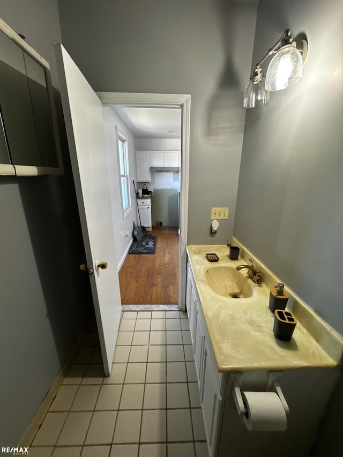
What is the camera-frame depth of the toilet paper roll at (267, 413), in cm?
58.9
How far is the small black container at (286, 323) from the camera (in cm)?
73.9
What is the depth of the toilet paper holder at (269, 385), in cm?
65.6
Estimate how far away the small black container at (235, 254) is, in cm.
144.7
